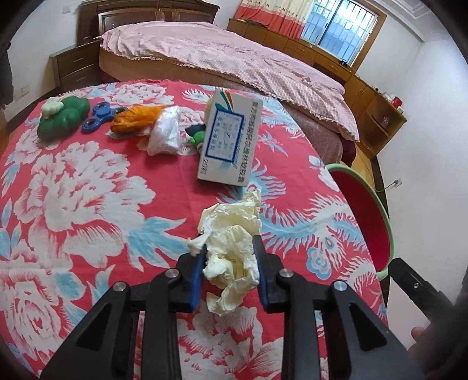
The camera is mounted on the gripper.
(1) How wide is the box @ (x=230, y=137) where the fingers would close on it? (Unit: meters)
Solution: 0.049 m.
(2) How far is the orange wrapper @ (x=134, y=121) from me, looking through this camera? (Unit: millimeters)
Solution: 170 mm.
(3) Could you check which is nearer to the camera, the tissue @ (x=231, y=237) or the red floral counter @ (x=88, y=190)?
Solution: The tissue.
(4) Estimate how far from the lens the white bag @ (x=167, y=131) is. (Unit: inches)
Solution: 6.6 in.
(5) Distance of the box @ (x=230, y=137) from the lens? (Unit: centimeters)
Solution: 16.1 cm.
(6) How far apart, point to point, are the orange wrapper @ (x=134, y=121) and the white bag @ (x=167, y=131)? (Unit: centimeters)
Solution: 4.7 cm.
